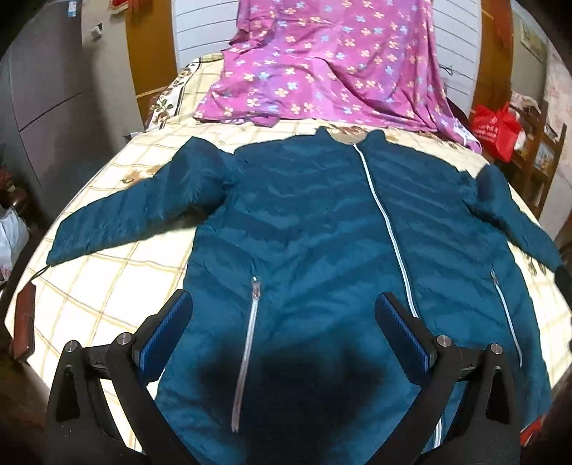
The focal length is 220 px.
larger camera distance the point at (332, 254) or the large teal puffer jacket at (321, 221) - the large teal puffer jacket at (321, 221)
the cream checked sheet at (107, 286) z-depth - 24.4 cm
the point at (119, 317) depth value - 21.4 cm
